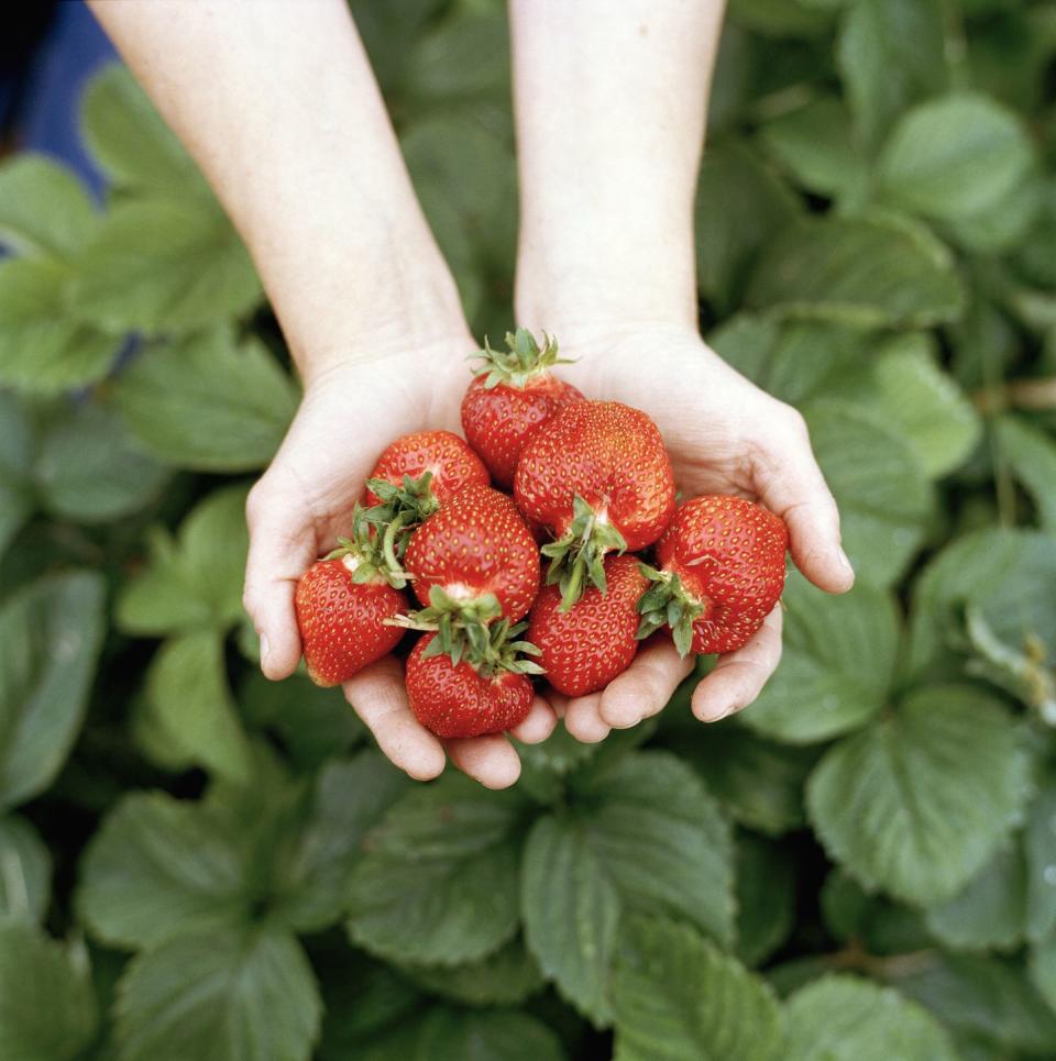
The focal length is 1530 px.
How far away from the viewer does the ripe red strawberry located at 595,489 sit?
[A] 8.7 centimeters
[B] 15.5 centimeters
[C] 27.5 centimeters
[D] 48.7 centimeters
[D]
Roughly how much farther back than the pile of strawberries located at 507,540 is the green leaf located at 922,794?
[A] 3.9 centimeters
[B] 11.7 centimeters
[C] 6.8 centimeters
[B]
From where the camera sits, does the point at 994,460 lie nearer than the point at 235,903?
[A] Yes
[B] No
[B]
